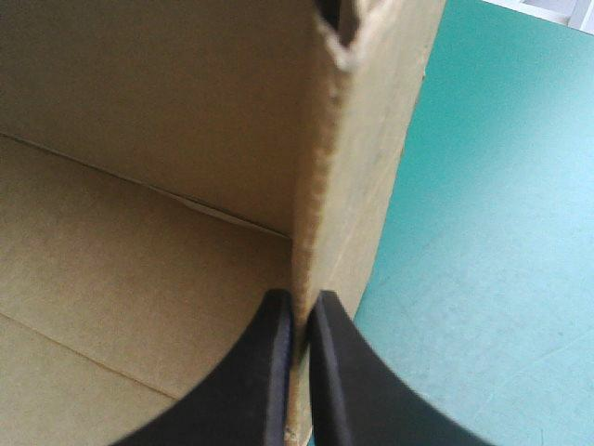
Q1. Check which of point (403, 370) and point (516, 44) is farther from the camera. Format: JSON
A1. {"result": "point (516, 44)"}

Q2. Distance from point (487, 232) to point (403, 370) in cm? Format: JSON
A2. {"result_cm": 10.5}

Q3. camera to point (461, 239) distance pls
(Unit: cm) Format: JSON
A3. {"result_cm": 27.8}

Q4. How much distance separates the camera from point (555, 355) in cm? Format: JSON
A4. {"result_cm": 23.2}

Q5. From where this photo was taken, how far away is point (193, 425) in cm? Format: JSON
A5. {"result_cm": 6.3}

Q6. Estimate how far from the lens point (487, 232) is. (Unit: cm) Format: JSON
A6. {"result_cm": 28.1}

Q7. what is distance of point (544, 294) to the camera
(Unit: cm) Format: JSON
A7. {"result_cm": 25.4}

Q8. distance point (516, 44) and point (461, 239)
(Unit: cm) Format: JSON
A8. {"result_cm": 23.2}

